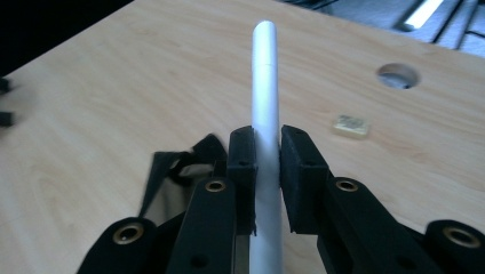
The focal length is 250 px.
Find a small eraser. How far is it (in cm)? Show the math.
Position in the image: (350, 127)
Opposite edges: (335, 123), (367, 130)
Size in the image = √((367 - 335)² + (130 - 123)²) = 33 px
True size ≈ 3.4 cm
Distance from the camera = focal length · true size / size in the image = 250 · 3.4 / 33 = 25.8 cm
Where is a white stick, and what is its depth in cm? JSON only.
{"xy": [264, 247], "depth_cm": 8.3}
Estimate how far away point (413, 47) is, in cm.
34.9
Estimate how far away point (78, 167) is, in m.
0.309
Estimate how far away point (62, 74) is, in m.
0.429
